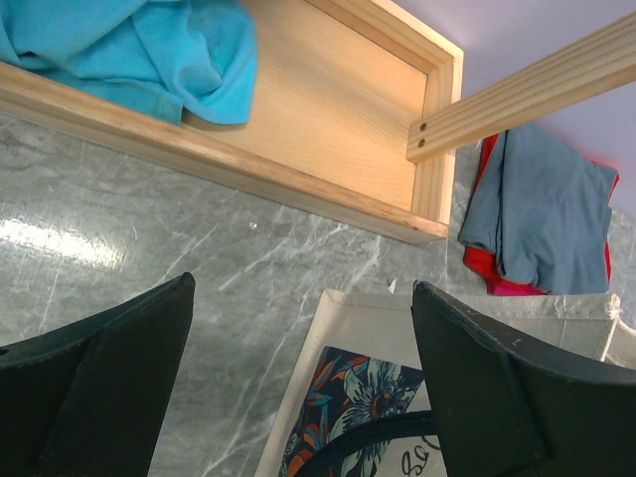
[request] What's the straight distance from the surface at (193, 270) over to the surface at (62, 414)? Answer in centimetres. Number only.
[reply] 26.5
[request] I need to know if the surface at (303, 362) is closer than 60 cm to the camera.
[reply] yes
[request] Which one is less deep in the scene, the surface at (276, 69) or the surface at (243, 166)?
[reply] surface at (243, 166)
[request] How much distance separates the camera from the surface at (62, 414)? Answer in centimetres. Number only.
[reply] 7.5
